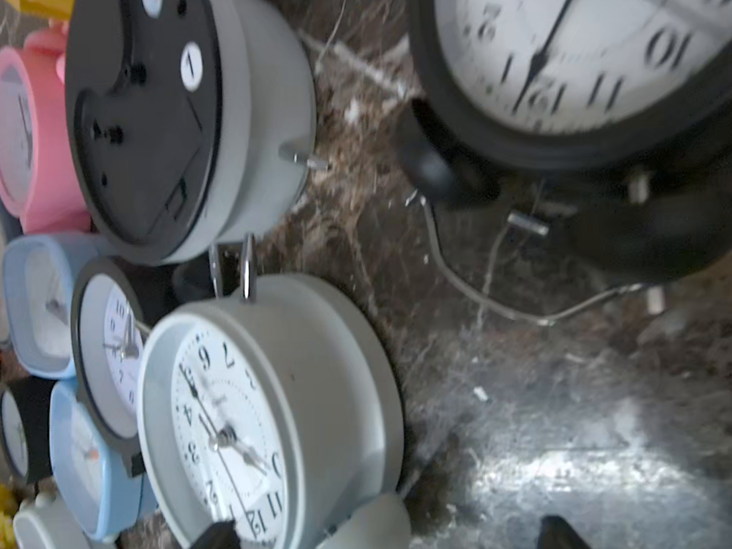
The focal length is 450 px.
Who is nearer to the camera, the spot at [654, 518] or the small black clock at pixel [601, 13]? small black clock at pixel [601, 13]
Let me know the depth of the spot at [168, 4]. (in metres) 0.165
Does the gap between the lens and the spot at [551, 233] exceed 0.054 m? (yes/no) Yes.
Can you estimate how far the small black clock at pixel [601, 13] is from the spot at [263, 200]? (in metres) 0.136
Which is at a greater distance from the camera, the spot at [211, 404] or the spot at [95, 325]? spot at [95, 325]
